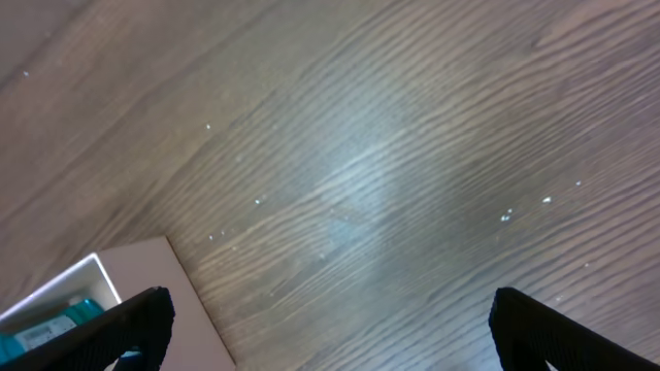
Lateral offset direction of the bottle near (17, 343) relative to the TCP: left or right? left
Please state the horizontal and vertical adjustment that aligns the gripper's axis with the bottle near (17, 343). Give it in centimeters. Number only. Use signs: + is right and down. -32.5, 22.5
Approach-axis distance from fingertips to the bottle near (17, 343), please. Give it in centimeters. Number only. 17.3
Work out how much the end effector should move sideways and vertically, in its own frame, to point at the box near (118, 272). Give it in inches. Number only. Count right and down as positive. -8.2, 5.8
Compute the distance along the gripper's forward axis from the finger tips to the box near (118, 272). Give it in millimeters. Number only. 191
